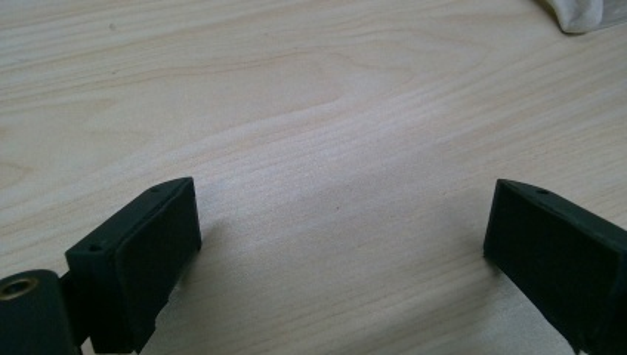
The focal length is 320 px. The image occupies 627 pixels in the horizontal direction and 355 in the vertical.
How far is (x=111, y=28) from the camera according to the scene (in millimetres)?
147

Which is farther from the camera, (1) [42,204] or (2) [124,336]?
(1) [42,204]

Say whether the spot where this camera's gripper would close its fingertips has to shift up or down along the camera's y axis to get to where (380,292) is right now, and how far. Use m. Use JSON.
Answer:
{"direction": "down", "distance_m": 0.027}

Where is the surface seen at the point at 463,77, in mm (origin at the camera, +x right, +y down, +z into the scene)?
(63, -42, 134)

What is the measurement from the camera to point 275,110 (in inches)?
5.00

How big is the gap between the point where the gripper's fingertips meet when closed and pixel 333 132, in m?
0.03

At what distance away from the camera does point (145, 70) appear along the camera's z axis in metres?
0.14

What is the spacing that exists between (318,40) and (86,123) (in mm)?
101

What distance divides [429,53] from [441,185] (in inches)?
2.50

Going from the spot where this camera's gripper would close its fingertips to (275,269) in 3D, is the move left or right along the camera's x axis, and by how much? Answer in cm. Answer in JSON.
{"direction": "left", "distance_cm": 2.1}

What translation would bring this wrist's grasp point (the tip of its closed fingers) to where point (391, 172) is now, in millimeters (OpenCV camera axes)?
(18, -9, 1)

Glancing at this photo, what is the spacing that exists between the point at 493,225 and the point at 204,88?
0.12 meters

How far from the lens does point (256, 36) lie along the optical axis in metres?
0.14

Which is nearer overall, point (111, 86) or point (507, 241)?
point (507, 241)

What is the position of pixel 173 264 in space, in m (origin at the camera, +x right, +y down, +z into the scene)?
(-0.034, 0.021, 0.077)

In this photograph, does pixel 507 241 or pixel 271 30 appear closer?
pixel 507 241

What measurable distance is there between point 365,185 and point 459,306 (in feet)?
0.15

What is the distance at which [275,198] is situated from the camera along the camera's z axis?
0.11 m

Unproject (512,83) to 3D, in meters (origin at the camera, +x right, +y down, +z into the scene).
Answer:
(0.083, -0.039, 0.133)

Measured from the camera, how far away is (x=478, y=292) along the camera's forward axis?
0.10m

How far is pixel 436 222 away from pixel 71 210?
0.12m

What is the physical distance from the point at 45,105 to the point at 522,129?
18.9cm

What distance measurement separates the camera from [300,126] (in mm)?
124

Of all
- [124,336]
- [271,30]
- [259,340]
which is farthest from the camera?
[271,30]

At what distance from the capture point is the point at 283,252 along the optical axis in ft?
0.34

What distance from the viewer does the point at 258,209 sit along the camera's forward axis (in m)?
0.11

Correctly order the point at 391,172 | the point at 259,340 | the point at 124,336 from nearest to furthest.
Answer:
the point at 124,336
the point at 259,340
the point at 391,172
